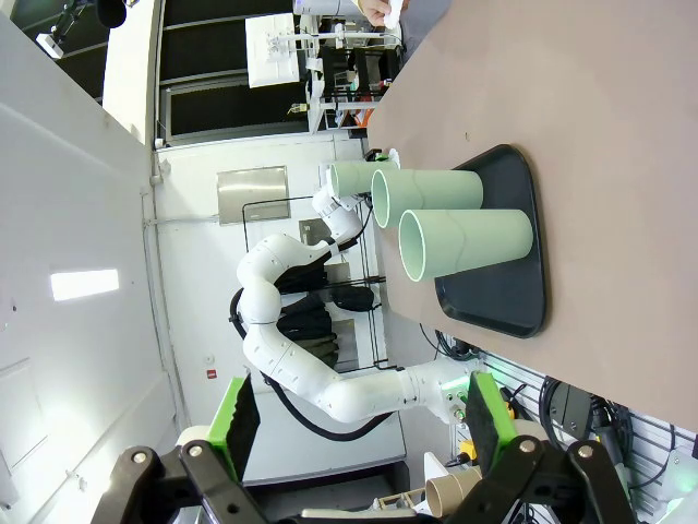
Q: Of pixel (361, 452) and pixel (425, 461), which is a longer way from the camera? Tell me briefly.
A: Pixel (361, 452) lies farther out.
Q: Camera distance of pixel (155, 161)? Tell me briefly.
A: About 12.5 feet from the camera.
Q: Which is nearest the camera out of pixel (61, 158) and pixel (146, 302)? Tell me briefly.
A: Pixel (61, 158), by the look of it.
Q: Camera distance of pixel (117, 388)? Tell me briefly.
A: Roughly 8.3 feet from the viewpoint.
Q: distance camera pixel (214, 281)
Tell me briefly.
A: Estimated at 13.3 feet.
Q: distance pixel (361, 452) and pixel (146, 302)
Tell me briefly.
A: Around 9.8 feet.
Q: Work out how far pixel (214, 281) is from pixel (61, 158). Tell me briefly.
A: My estimate is 7.6 feet.
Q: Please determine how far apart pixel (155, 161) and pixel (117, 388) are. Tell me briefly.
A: Roughly 8.1 feet.
